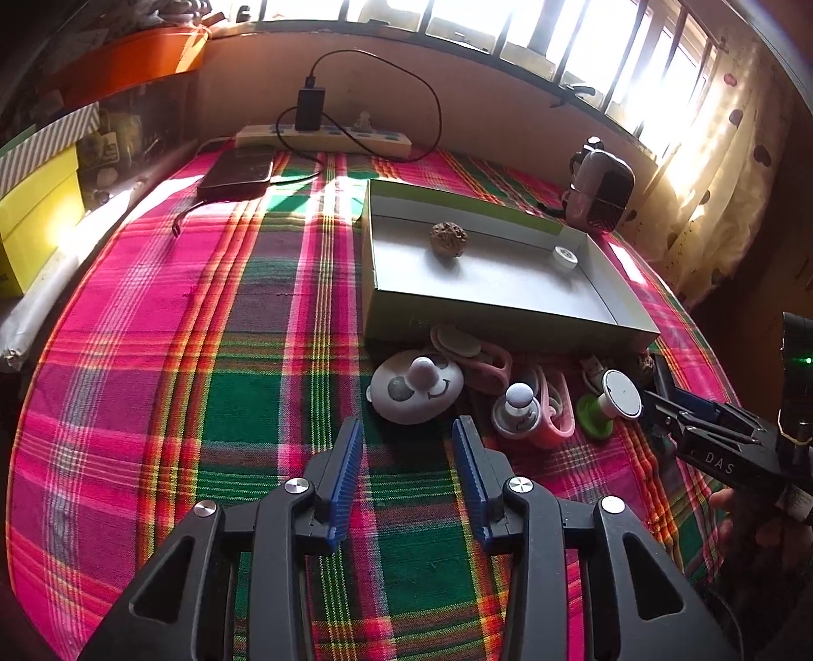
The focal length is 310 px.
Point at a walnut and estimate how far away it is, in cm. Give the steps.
Position in the image: (447, 237)
Endpoints: (430, 240), (467, 240)
Size in the image = 467 - 430 = 37 px
Real size ≈ 2.8 cm
Depth = focal length * real size / size in the image = 310 * 2.8 / 37 = 23.5 cm
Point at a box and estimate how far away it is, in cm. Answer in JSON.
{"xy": [503, 292], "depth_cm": 22.9}
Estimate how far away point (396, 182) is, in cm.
24.0
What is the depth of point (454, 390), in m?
0.138
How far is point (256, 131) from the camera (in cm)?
33.2
